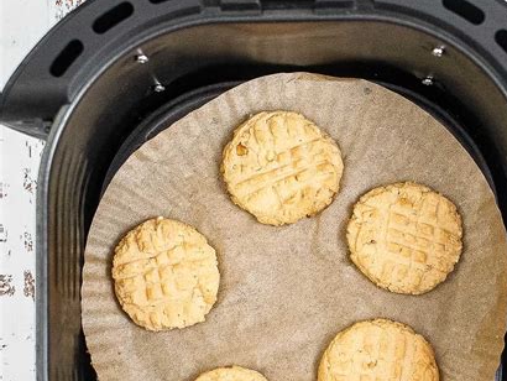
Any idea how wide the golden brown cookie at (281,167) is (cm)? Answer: It's about 5.6 centimeters across.
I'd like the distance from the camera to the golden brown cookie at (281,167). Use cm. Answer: Roughly 66.9 centimeters.
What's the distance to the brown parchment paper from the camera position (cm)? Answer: The brown parchment paper sits about 67.4 centimeters away.
